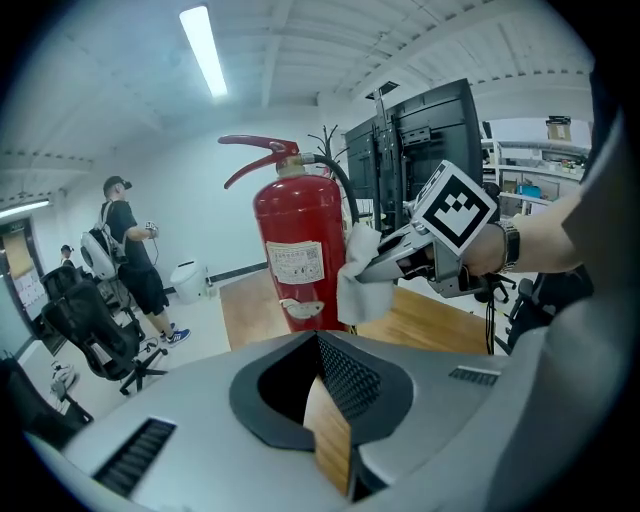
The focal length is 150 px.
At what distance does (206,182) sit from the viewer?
1.884 metres

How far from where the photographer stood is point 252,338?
0.413 meters

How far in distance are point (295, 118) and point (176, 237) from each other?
2769 mm

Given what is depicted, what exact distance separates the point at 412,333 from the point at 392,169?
96.1 cm

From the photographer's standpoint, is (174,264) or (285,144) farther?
(174,264)

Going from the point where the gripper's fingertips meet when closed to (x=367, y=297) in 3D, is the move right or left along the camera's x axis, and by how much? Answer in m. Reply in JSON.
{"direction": "right", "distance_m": 0.069}

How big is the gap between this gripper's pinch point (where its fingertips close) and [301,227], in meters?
0.105

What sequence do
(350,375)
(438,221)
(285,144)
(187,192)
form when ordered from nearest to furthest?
(350,375) → (438,221) → (285,144) → (187,192)

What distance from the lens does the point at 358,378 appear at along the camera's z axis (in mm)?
62

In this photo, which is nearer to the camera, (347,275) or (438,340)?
(347,275)

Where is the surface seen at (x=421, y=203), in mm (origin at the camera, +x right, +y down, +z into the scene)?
(109, -48, 131)

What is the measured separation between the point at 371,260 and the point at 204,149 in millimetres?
2784

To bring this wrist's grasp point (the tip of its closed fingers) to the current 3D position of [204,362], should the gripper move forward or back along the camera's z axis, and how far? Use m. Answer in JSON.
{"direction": "back", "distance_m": 0.053}

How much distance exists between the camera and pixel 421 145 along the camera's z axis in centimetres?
64.9

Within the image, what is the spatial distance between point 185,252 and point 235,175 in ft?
8.981

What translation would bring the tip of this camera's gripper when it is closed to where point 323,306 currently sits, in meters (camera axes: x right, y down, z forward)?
(0.005, 0.029, 0.104)

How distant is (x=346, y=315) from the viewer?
0.207 metres

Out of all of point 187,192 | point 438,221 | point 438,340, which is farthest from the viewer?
point 187,192

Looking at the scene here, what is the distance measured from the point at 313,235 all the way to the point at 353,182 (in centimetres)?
146.8

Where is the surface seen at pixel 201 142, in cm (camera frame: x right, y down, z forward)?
(-171.7, -164.8, 166.7)

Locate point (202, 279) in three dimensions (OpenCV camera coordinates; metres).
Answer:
(-1.838, 0.477, 2.122)

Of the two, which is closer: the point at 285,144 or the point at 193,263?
the point at 285,144

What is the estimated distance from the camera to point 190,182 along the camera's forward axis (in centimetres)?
178.8

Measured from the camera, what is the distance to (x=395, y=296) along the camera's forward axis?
481mm

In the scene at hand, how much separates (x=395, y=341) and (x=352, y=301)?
0.258 metres

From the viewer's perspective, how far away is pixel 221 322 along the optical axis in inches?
59.12

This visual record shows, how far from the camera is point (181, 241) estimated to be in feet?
6.445
